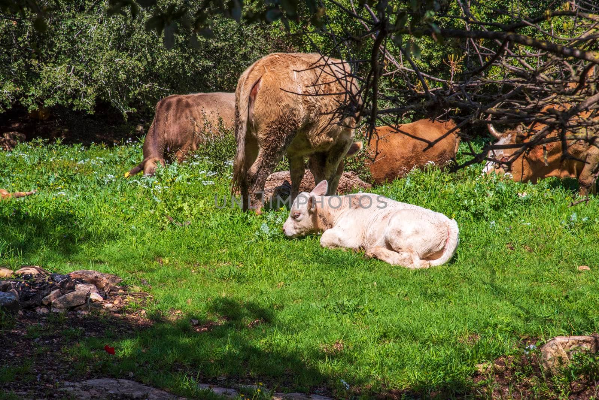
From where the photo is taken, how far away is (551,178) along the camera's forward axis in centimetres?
2289

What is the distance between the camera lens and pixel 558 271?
12.9 m

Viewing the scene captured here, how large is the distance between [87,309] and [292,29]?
18107 millimetres

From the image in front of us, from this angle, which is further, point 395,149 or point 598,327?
point 395,149

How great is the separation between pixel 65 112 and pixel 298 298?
25567mm

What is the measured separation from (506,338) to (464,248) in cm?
480

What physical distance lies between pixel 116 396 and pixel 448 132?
349cm

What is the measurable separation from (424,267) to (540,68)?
7.61 meters

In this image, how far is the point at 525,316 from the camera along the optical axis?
10664mm

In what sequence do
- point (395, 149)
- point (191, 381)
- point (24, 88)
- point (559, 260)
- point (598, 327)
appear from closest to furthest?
point (191, 381) → point (598, 327) → point (559, 260) → point (395, 149) → point (24, 88)

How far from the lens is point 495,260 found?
13.8 meters

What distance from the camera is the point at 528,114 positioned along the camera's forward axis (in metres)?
5.48

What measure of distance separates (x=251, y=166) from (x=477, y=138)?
1711 cm

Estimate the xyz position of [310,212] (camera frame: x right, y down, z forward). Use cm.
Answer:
(15, 17, 1512)

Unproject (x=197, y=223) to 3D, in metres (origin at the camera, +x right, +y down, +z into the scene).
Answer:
(-1.50, 0.34, 16.36)

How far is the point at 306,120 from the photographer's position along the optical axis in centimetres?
1702

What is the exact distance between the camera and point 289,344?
9.73 metres

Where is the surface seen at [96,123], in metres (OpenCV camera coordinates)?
(-6.89, -2.62, 37.59)

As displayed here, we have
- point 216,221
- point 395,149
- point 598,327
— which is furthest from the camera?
point 395,149

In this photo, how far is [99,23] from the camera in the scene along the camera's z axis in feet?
99.7

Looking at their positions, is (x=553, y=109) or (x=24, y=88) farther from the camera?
(x=24, y=88)

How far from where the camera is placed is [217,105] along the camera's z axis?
91.8 feet

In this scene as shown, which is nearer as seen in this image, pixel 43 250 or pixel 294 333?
pixel 294 333
